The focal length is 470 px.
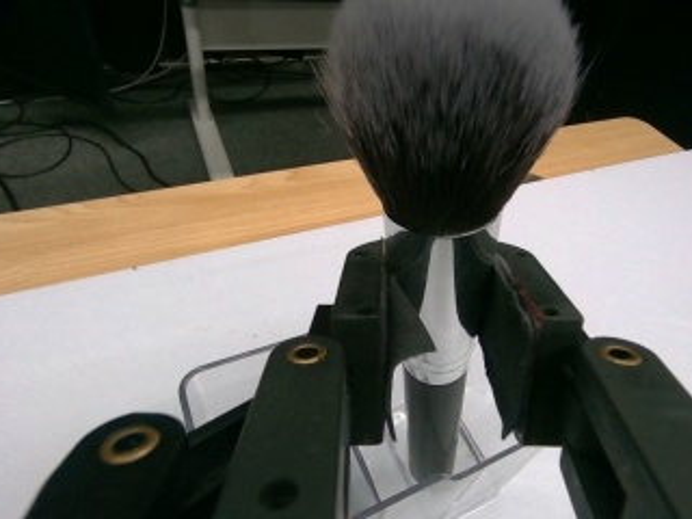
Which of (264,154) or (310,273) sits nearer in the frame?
(310,273)

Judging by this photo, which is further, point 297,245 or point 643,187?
point 643,187

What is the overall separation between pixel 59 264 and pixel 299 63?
187.8cm

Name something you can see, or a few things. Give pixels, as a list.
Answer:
- makeup brush (448,163)
- clear plastic organizer (249,383)

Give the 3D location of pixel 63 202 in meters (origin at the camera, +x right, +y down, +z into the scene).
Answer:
(-0.773, -0.158, 1.364)

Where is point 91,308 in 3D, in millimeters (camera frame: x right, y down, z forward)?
(-147, 28, 288)

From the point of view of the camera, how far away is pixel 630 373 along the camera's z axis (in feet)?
0.204

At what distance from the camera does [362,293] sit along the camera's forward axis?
3.30 inches

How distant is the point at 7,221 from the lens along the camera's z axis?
356 mm

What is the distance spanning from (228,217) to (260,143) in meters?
1.294

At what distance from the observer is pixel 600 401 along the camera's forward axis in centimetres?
6.0

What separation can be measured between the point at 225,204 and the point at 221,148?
1.207 metres

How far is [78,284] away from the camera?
299 mm

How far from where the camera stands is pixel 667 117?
0.929m

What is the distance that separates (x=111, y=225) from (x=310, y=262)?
0.505 feet

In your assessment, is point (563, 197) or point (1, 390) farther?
point (563, 197)

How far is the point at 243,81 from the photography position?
189.1 cm

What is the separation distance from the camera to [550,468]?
0.781ft
